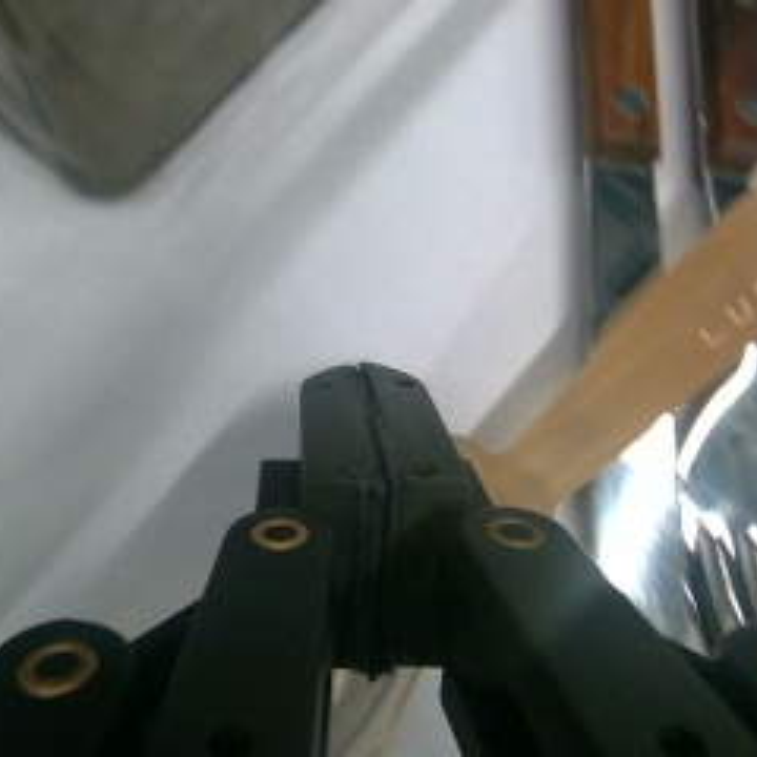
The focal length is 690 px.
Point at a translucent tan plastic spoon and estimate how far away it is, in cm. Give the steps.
Position in the image: (714, 316)
Edge pixels: (640, 287), (718, 379)
Size in the image = sqrt((718 - 640)^2 + (379 - 287)^2) = 121 px
Real size: about 1.6 cm
Distance from the camera = focal length * real size / size in the image = 690 * 1.6 / 121 = 9.1 cm
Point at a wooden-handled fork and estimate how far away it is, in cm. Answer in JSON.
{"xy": [752, 474], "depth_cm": 11.2}
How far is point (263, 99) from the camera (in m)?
0.131
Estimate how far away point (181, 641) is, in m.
0.065
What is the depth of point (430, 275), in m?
0.122
